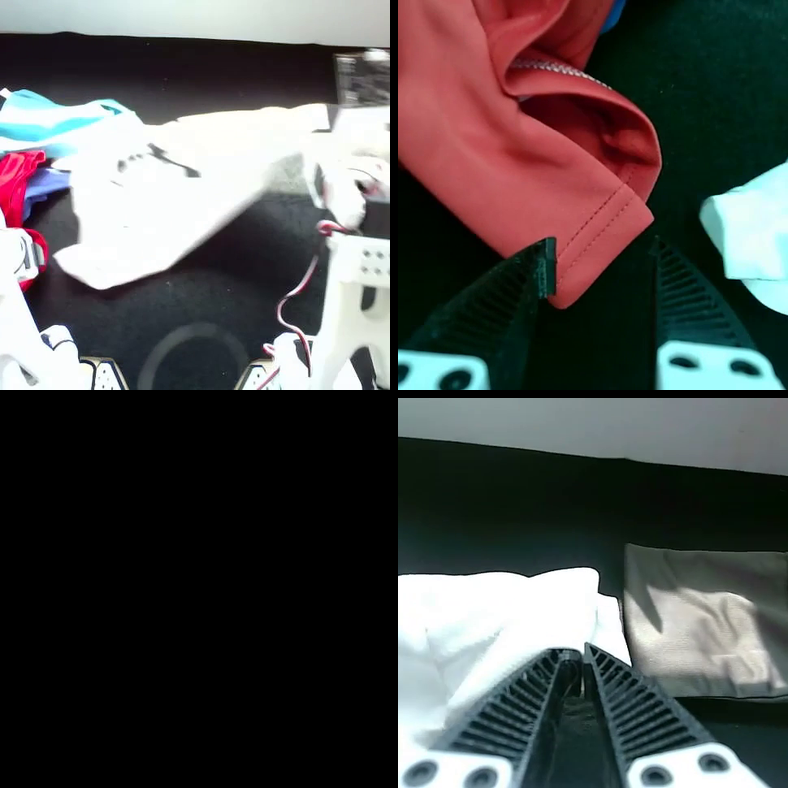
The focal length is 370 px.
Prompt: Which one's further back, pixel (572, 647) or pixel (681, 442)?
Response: As for pixel (572, 647) and pixel (681, 442), the farther away is pixel (681, 442).

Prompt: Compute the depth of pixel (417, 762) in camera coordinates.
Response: Measured from the camera, pixel (417, 762) is 0.077 meters away.

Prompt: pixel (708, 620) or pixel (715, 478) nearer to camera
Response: The nearer to the camera, of pixel (708, 620) and pixel (715, 478), is pixel (708, 620).

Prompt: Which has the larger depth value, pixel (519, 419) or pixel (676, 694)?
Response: Depth comparison of pixel (519, 419) and pixel (676, 694): the farther is pixel (519, 419).

